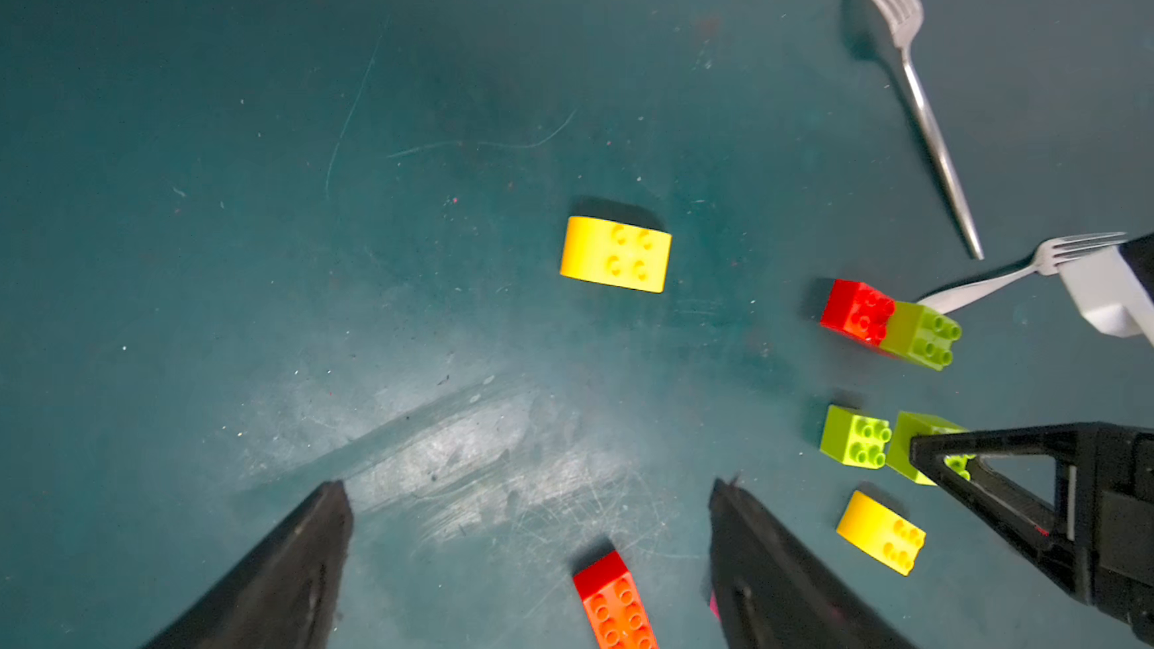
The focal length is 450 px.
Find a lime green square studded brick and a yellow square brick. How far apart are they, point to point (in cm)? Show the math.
Lime green square studded brick: at (855, 434), depth ≈ 29.5 cm
Yellow square brick: at (613, 253), depth ≈ 24.3 cm
Offset in the image plane ≈ 20.4 cm
Depth offset = 29.5 - 24.3 = 5.2 cm
Total distance = √(offset in the image plane² + depth offset²) = √(20.4² + 5.2²) = 21.1 cm
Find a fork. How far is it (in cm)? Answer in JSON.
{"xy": [900, 7], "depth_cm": 28.7}
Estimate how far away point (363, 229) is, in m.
0.228
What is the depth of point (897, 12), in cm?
28.6
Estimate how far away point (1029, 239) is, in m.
0.354
